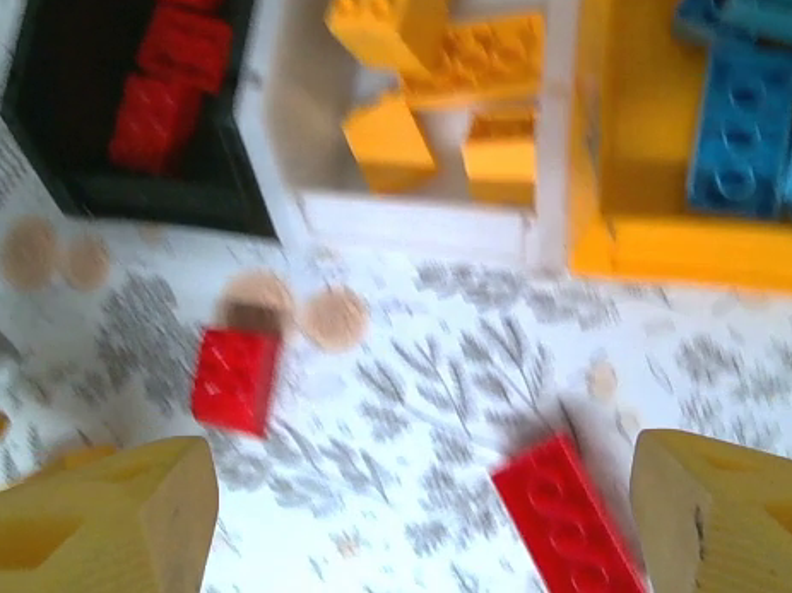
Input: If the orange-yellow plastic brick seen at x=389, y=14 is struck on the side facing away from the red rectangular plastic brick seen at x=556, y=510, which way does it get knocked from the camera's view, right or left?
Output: right
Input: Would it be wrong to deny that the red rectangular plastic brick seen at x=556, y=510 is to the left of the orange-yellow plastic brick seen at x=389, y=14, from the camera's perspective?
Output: no
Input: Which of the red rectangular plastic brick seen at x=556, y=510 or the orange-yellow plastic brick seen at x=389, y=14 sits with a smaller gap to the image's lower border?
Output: the red rectangular plastic brick
